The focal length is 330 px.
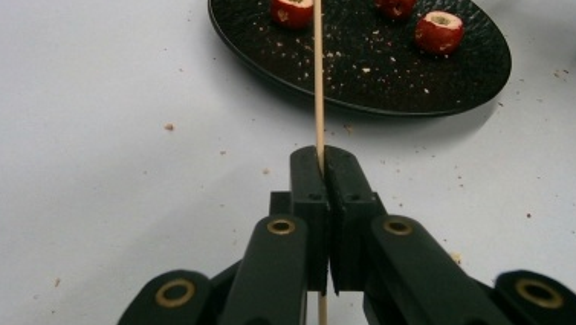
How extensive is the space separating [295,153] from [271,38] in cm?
13.2

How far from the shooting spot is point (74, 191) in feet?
0.473

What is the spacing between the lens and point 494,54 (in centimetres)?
22.3

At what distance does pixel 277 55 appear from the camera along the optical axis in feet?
0.647

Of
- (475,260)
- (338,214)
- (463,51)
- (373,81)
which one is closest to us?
(338,214)

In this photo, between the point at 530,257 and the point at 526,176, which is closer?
the point at 530,257

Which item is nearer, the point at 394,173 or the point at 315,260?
the point at 315,260

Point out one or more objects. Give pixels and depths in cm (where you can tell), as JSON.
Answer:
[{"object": "skewer", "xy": [317, 64]}, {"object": "plate", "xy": [344, 87], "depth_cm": 18.7}]

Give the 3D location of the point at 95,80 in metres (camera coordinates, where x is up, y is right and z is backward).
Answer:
(0.047, -0.110, -0.186)

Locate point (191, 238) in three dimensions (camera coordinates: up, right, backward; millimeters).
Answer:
(-32, -40, -138)

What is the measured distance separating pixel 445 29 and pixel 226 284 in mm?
217

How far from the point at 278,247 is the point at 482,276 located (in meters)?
0.119

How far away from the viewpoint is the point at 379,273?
0.224 ft

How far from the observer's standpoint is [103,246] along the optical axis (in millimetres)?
132

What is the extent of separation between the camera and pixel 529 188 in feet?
0.588

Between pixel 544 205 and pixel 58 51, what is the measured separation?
28.9 cm

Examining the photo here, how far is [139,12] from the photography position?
0.233m

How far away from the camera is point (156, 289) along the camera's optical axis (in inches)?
2.31
